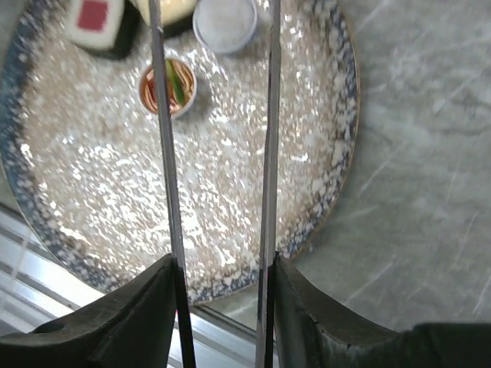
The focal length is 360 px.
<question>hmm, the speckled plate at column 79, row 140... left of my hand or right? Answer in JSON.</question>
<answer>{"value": "left"}</answer>
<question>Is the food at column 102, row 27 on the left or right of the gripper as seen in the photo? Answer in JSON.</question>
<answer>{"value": "left"}</answer>
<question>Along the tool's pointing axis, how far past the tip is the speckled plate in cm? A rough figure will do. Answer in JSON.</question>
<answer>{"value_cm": 14}</answer>
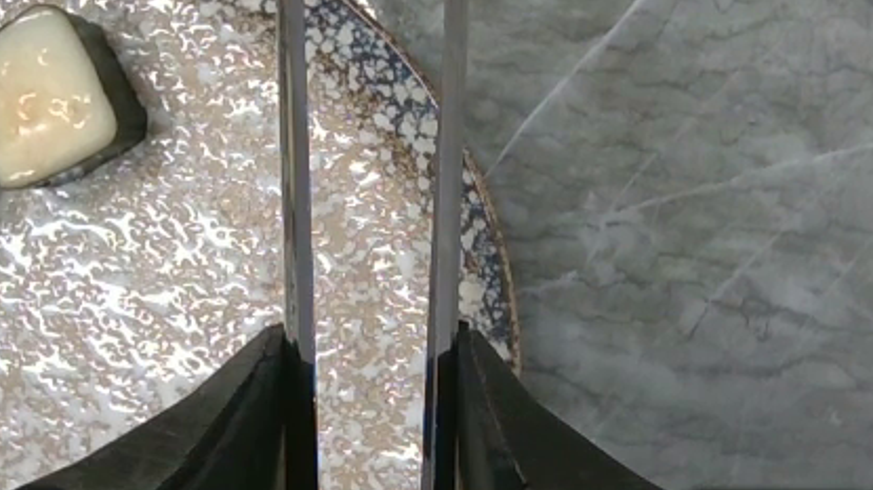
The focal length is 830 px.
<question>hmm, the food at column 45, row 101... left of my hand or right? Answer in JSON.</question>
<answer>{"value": "left"}</answer>
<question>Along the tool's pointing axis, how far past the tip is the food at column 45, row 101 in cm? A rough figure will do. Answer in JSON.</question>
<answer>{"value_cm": 9}</answer>
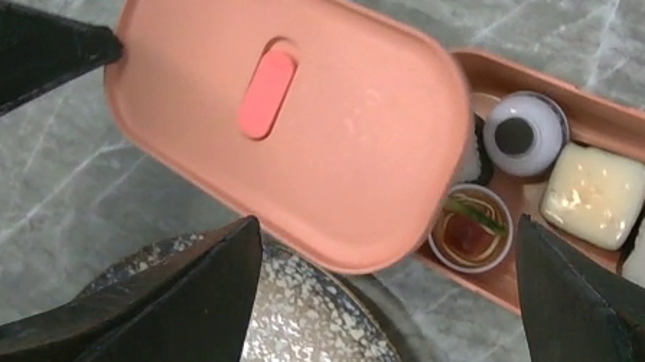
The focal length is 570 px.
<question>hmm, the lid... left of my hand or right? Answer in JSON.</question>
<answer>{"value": "left"}</answer>
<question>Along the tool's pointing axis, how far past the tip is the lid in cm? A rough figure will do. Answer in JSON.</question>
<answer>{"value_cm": 8}</answer>
